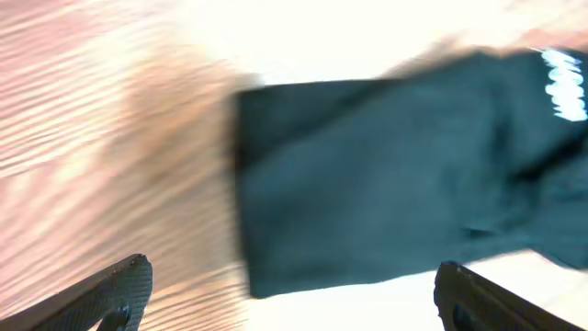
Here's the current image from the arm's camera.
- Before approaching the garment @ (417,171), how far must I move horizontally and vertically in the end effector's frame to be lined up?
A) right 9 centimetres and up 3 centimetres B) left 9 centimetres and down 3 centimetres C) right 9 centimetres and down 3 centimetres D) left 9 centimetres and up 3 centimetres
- C
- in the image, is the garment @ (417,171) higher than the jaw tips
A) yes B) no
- A
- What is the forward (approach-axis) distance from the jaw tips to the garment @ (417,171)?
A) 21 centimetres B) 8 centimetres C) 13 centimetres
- C
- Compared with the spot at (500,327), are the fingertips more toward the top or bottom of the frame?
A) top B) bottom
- A
